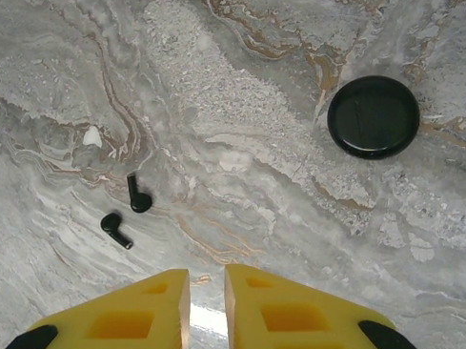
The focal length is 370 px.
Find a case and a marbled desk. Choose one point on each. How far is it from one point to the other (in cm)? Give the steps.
Case: at (373, 116), depth ≈ 20.9 cm
Marbled desk: at (10, 56), depth ≈ 37.9 cm
Offset in the image plane ≈ 30.2 cm
Depth offset = 37.9 − 20.9 = 17.0 cm
Total distance = √(offset in the image plane² + depth offset²) = √(30.2² + 17.0²) = 34.7 cm
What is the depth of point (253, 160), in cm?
25.9
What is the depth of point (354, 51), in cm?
23.4
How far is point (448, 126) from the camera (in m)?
0.21
